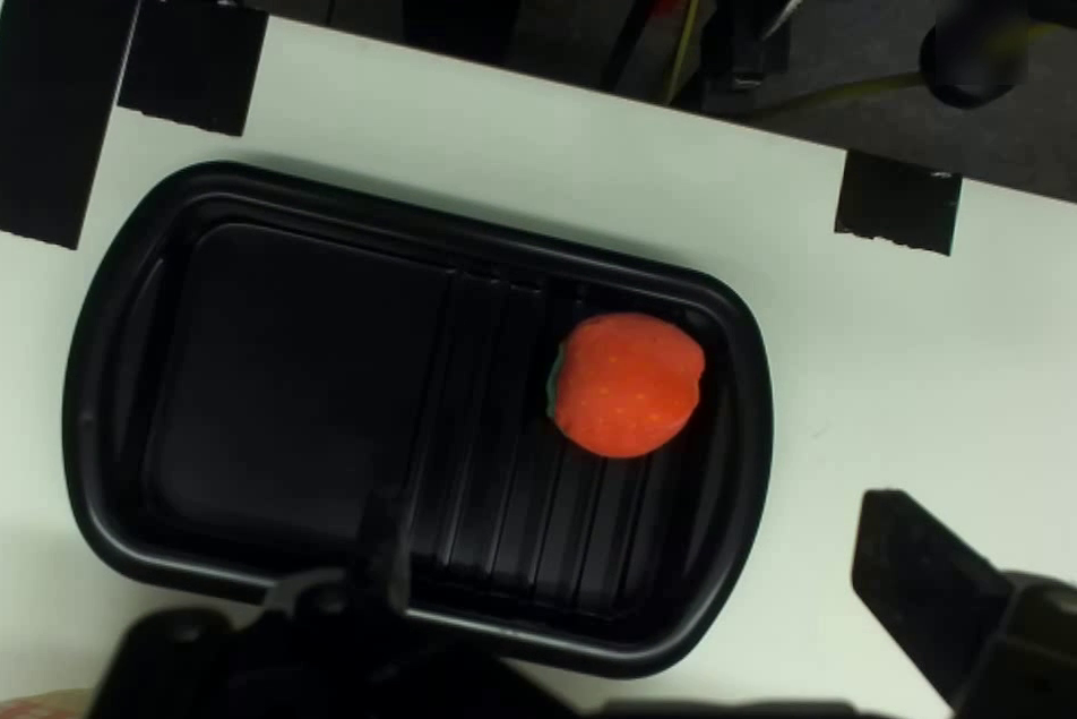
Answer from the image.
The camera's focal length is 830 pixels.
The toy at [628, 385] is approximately 5 centimeters in width.
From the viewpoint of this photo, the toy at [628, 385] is 28 centimeters away.
